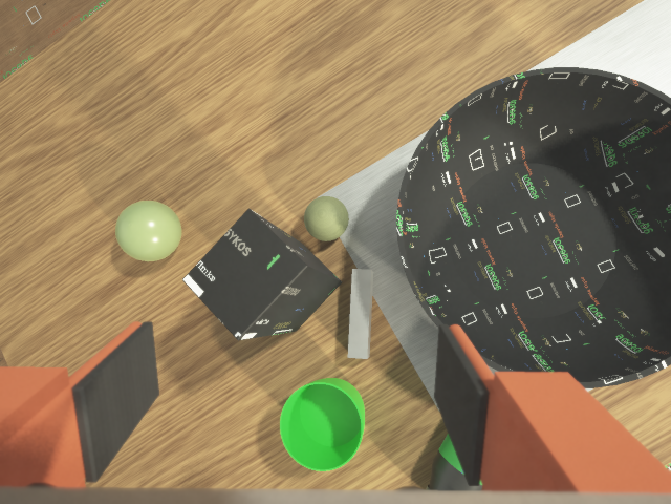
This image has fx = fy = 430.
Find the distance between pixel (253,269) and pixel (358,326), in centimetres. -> 13
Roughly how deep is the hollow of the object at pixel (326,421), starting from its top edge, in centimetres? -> 5
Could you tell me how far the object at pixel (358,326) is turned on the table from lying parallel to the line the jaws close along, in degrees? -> 87
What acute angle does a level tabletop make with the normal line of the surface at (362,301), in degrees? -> 90
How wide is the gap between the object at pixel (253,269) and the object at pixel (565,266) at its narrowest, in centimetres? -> 6
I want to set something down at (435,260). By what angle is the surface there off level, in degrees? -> 42
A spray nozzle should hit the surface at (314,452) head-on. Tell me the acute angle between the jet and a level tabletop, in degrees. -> 5
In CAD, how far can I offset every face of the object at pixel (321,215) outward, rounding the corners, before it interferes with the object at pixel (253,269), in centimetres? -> 1
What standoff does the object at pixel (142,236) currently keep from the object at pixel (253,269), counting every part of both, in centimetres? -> 8
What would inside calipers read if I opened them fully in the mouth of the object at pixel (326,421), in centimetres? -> 6
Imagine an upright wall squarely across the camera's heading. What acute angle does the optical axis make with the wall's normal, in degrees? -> 77
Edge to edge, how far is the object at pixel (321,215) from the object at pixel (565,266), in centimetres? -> 5
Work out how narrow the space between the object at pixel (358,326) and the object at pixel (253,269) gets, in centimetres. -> 1
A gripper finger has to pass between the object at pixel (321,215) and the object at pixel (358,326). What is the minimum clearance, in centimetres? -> 3
